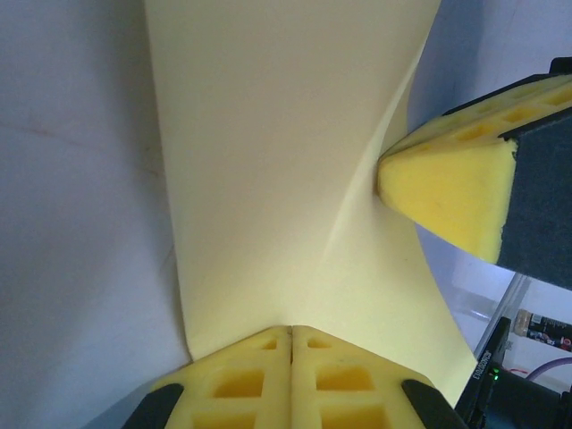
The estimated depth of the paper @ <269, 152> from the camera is 0.078 meters.
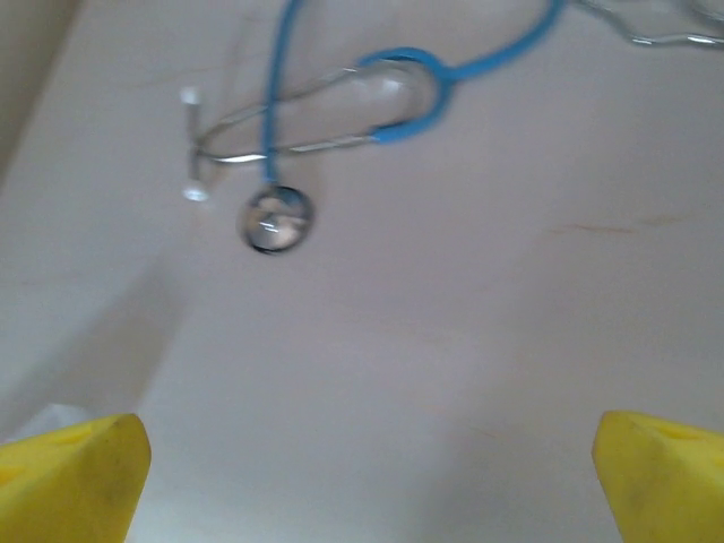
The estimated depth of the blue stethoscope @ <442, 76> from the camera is 0.283 meters.
